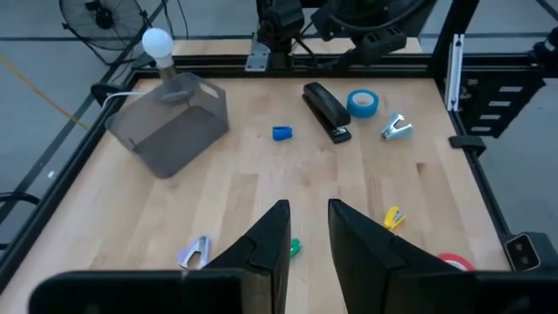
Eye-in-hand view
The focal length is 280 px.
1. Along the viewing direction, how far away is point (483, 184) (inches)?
~18.4 inches
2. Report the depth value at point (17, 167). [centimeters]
~168.0 centimeters
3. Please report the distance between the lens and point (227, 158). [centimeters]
~53.5 centimeters
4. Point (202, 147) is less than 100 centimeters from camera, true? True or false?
true
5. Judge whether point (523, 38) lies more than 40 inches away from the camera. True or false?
true
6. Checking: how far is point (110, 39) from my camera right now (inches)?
~88.1 inches
